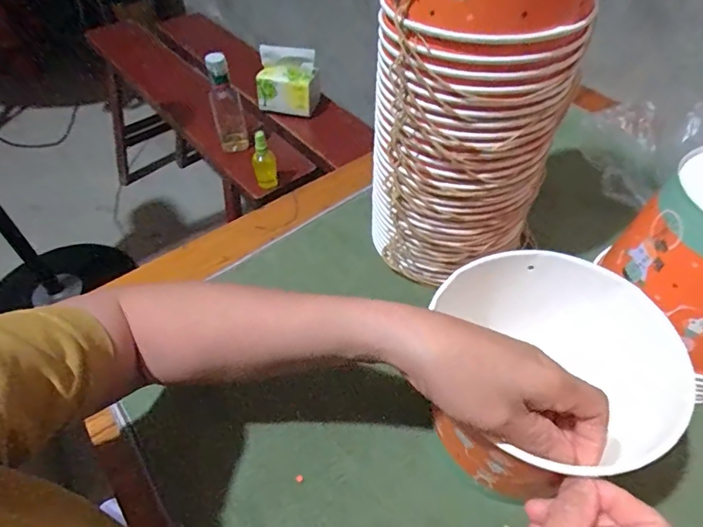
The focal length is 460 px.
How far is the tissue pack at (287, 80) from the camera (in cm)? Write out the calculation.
Opposite edges: (288, 47), (288, 115)
Actual size ≈ 16.3 cm
Size in the image = 115 − 47 = 68 px
Depth = focal length × actual size / size in the image = 460 × 16.3 / 68 = 110.3 cm
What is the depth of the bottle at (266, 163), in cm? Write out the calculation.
Opposite edges: (256, 130), (270, 189)
Actual size ≈ 12.1 cm
Size in the image = √((270 − 256)² + (189 − 130)²) = 61 px
Depth = focal length × actual size / size in the image = 460 × 12.1 / 61 = 91.2 cm
